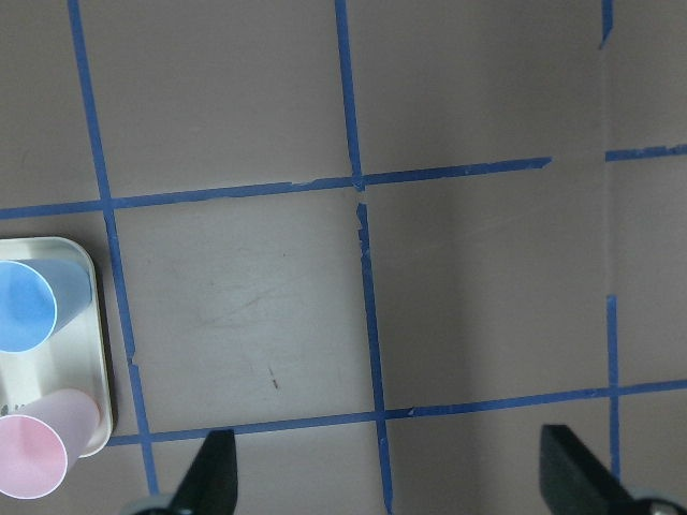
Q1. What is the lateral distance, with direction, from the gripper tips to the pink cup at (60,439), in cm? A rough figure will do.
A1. Approximately 25 cm to the left.

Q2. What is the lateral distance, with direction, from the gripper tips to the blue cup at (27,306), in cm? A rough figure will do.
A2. Approximately 31 cm to the left.

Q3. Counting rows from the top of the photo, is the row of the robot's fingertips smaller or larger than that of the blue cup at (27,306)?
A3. The row number is larger for the robot's fingertips.

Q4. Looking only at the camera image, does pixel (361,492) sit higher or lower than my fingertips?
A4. Pixel (361,492) is lower in the camera image.

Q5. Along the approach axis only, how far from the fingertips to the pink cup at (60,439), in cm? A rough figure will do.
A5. 24 cm ahead.

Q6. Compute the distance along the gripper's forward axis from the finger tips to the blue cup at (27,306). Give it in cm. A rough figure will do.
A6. 30 cm forward.

